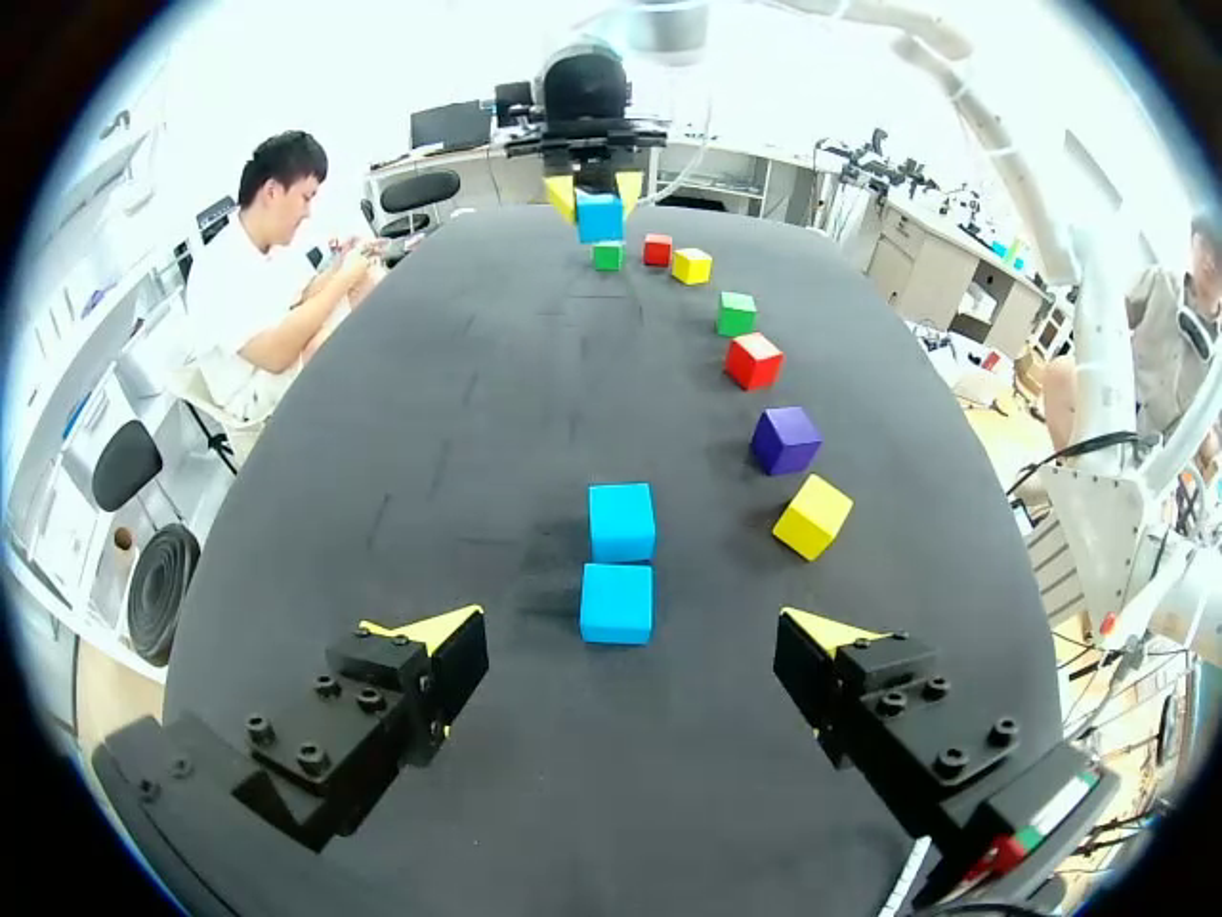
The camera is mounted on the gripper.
Input: Could you tell me whether the blue cube @ [617, 593] would fit into a gap 0.015 m wide?
Output: Nope.
Input: Which sits further from the lens, the blue cube @ [617, 593] or the yellow cube @ [808, 526]? Tell me briefly.
Output: The yellow cube lies farther out.
